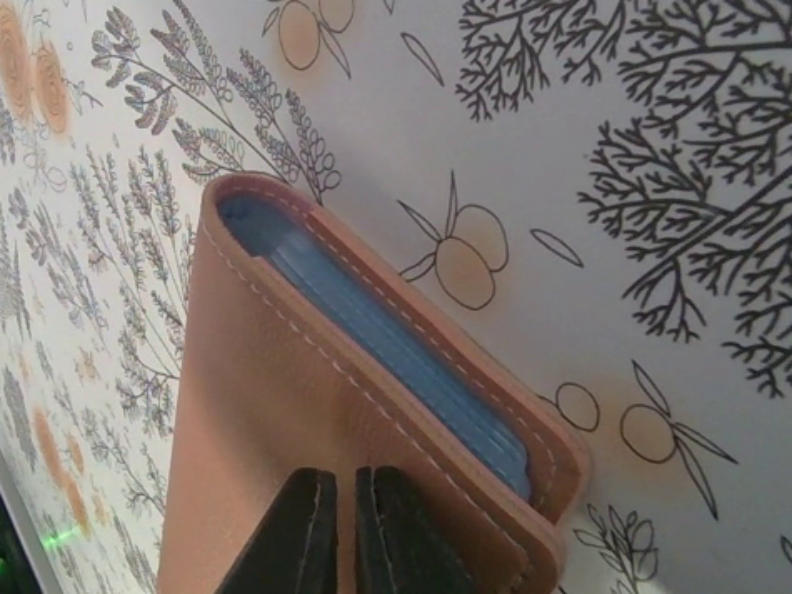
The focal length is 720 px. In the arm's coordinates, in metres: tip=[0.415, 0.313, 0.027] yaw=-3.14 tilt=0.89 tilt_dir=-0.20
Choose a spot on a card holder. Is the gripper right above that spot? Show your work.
Card holder: at (294, 394)
Where the gripper would land: (455, 455)
Error right in the picture: about -0.015 m
Error up in the picture: about 0.010 m
Picture right, in the arm's axes = (cos(yaw), sin(yaw)) = (cos(-3.14), sin(-3.14)) = (-1.000, -0.002)
Picture up, in the arm's axes = (-sin(yaw), cos(yaw)) = (0.002, -1.000)
Move = error right * picture right + error up * picture up = -0.015 * (-1.000, -0.002) + 0.010 * (0.002, -1.000) = (0.015, -0.010) m
Goal = tip + move = (0.415, 0.313) + (0.015, -0.010) = (0.430, 0.303) m
Length of the move = sqrt(0.015^2 + (-0.010)^2) = 0.018 m
Lined up (within 0.02 m)? 0.018 < 0.02, so yes
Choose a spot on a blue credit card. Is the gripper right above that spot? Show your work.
Blue credit card: at (274, 239)
Where the gripper would land: (455, 455)
Error right in the picture: about -0.030 m
Error up in the picture: about 0.029 m
Picture right, in the arm's axes = (cos(yaw), sin(yaw)) = (cos(-3.14), sin(-3.14)) = (-1.000, -0.002)
Picture up, in the arm's axes = (-sin(yaw), cos(yaw)) = (0.002, -1.000)
Move = error right * picture right + error up * picture up = -0.030 * (-1.000, -0.002) + 0.029 * (0.002, -1.000) = (0.030, -0.029) m
Goal = tip + move = (0.415, 0.313) + (0.030, -0.029) = (0.445, 0.284) m
Length of the move = sqrt(0.030^2 + (-0.029)^2) = 0.042 m
Lined up (within 0.02 m)? 0.042 >= 0.02, so no
